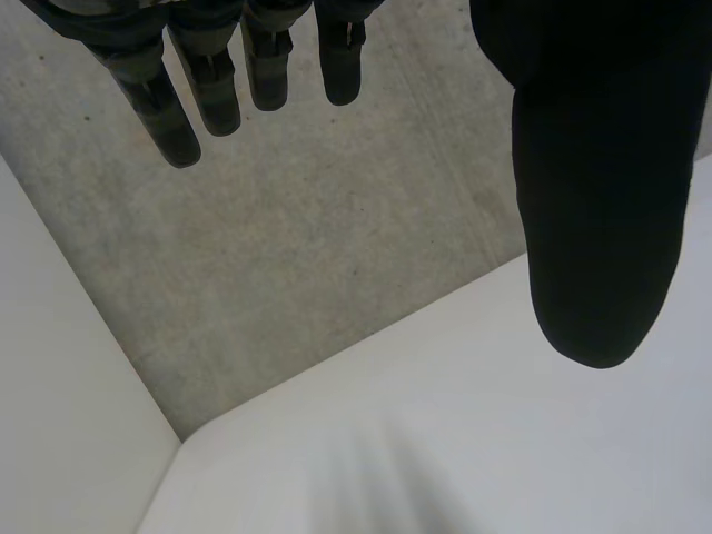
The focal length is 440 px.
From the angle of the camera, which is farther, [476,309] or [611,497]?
[476,309]

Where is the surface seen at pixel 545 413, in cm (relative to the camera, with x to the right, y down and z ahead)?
(16.4, 12.4, 37.7)

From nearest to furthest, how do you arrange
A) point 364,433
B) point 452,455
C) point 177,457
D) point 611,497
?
point 611,497 → point 452,455 → point 364,433 → point 177,457

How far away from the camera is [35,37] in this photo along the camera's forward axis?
1.910ft

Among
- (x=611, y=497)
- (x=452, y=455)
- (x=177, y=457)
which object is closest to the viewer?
(x=611, y=497)

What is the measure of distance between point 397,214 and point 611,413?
1.342 ft

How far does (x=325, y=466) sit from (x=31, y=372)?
12.46 inches

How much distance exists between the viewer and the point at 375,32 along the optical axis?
2.095 feet

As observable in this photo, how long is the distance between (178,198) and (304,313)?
0.819 feet

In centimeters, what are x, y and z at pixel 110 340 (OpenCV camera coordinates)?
(-35.0, 10.0, 61.6)

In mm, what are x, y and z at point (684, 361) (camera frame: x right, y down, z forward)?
(279, 77, 368)

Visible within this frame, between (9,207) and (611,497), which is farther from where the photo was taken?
(9,207)

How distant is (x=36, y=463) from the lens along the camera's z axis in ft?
1.291

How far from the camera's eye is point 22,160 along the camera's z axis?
598 mm

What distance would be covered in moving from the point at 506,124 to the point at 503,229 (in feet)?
0.544

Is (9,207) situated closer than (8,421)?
No

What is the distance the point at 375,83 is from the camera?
0.647m

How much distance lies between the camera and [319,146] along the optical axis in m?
0.648

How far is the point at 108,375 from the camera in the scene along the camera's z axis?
1.869ft

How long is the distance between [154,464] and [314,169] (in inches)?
17.98

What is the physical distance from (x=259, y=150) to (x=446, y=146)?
28.3cm

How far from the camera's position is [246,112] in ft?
2.055

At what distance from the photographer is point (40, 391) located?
1.453ft
